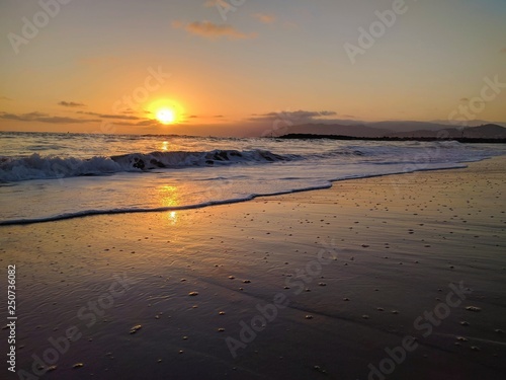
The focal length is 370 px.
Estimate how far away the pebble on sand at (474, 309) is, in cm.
361.9
